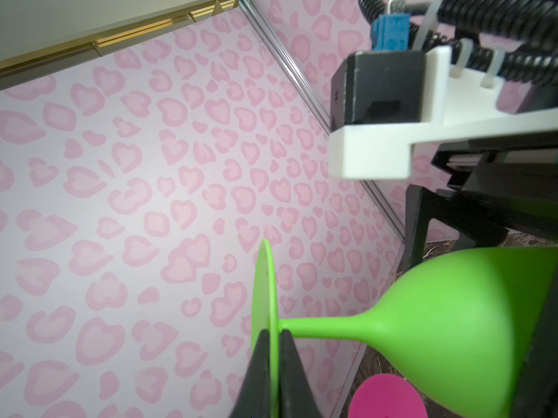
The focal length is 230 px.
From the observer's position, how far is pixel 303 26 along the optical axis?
2.261 ft

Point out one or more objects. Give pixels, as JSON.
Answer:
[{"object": "wine glass", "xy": [455, 318]}]

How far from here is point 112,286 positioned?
1.409 ft

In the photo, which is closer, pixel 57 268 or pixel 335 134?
pixel 335 134

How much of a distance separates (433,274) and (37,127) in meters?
0.63

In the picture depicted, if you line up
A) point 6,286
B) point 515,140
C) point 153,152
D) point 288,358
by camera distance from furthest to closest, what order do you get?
point 153,152
point 6,286
point 515,140
point 288,358

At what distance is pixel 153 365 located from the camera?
0.43m

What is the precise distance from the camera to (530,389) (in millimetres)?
85

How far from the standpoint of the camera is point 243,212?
60.0 centimetres

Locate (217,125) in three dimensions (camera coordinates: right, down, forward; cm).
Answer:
(-16.4, -20.8, 61.8)

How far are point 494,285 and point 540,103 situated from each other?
0.08 metres

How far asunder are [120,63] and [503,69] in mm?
675

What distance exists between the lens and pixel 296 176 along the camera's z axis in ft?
2.33

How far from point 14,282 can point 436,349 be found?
1.843 feet

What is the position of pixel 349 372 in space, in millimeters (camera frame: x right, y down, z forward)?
(188, 411, 632)

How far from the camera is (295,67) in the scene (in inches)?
29.87

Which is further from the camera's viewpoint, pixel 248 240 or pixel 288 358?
pixel 248 240

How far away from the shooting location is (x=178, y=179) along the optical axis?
1.761 feet
